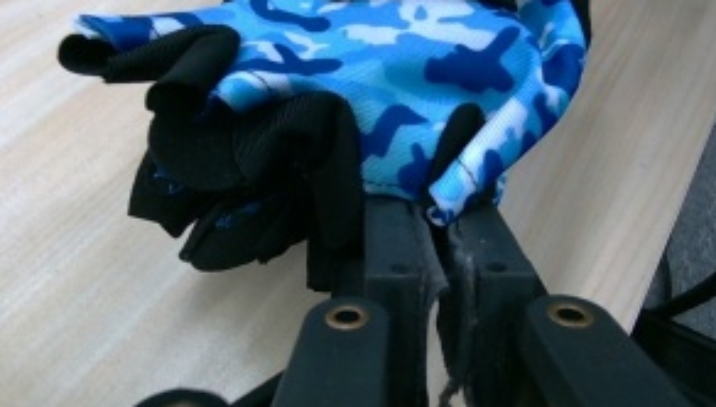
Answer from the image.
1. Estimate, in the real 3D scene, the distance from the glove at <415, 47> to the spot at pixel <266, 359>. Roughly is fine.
0.09 metres.
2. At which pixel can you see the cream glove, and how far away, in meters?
I can't answer that: there isn't a cream glove in the photo.
